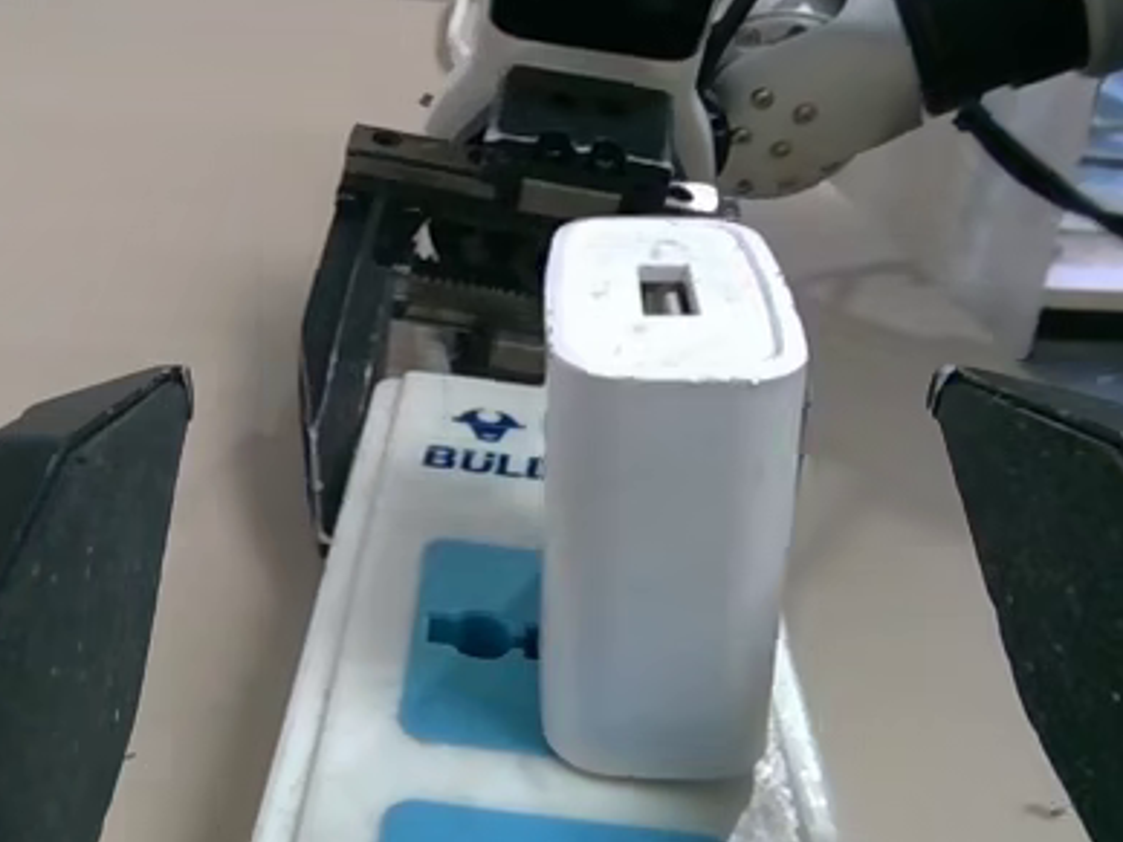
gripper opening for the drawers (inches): no drawers in view
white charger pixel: x=670, y=487
